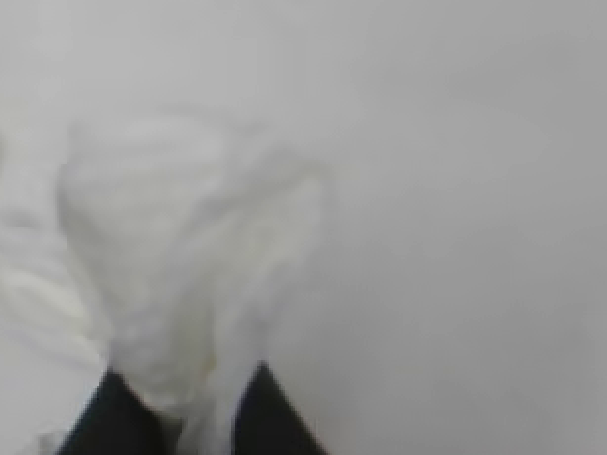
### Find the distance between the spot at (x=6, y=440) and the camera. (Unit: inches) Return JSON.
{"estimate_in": 12.8}

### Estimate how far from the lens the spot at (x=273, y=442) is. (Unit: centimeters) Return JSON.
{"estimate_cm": 9.3}

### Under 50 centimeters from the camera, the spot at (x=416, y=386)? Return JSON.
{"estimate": true}

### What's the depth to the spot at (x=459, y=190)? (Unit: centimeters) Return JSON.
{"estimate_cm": 32.8}

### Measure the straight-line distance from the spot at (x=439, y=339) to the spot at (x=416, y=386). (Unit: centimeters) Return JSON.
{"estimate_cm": 1.7}

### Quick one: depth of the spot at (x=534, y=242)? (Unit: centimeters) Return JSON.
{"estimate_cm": 32.3}

